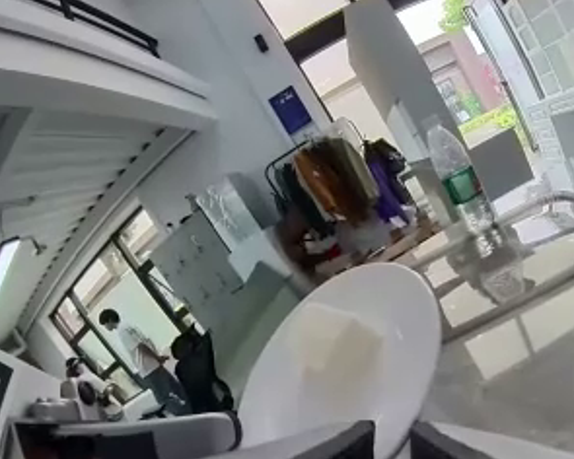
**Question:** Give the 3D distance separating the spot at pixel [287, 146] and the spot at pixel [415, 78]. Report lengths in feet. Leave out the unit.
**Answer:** 5.9

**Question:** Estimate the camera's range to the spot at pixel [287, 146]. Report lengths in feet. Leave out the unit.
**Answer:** 10.7

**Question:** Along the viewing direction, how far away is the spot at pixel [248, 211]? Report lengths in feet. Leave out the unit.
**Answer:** 10.0

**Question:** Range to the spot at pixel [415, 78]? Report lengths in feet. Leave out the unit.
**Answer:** 5.3

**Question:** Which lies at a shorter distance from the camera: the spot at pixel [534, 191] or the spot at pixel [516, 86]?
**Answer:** spot at pixel [534, 191]

